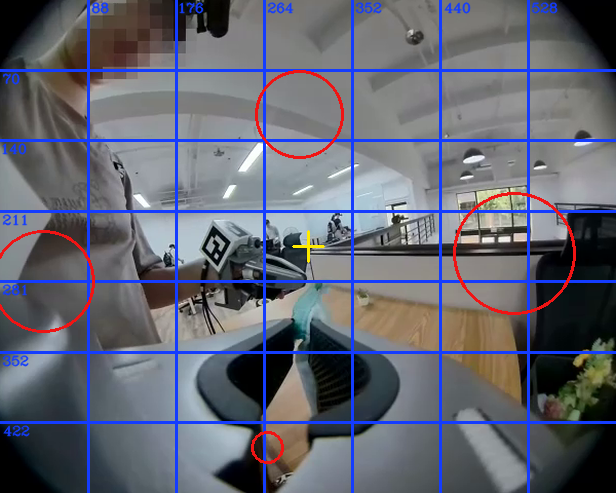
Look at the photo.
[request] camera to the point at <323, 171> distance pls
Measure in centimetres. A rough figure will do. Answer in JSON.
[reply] {"value_cm": 587}
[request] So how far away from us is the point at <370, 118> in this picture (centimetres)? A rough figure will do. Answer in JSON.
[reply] {"value_cm": 208}
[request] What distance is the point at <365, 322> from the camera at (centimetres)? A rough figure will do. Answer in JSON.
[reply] {"value_cm": 63}
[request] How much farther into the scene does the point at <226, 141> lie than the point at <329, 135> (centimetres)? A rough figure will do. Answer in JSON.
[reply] {"value_cm": 146}
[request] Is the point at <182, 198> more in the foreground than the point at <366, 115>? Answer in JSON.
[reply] {"value": false}
